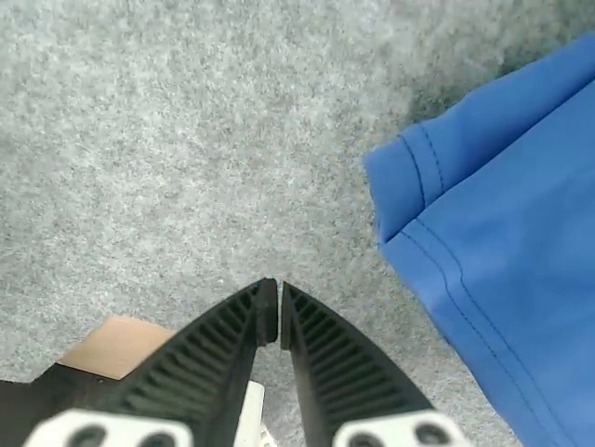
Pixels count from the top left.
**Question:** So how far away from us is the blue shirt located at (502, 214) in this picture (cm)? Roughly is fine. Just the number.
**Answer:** 16

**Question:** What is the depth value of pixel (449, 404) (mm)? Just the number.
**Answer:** 271

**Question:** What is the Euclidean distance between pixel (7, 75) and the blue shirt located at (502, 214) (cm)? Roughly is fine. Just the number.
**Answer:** 22

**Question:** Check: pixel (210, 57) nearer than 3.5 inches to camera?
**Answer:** No.

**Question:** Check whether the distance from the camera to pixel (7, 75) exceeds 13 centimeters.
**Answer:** Yes.

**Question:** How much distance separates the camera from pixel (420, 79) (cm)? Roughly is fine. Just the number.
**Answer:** 19

